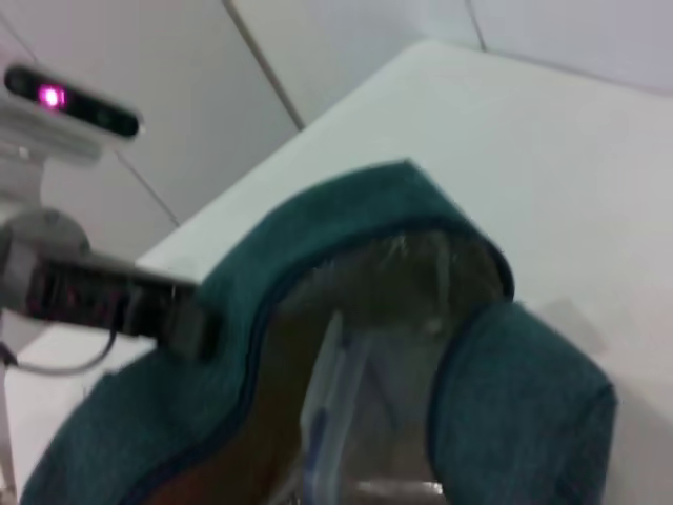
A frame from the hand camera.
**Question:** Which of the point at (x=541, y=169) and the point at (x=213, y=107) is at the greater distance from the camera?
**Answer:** The point at (x=213, y=107) sits farther back.

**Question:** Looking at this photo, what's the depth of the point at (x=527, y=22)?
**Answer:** About 0.555 m from the camera.

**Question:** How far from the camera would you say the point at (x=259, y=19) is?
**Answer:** Approximately 1.126 m.

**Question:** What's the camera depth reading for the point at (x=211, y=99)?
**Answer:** 1.334 m.

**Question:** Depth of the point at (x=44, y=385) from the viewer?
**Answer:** Looks like 0.628 m.

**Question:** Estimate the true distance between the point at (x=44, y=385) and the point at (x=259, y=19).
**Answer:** They're about 0.750 m apart.

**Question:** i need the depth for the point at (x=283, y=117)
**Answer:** I'd say 1.410 m.

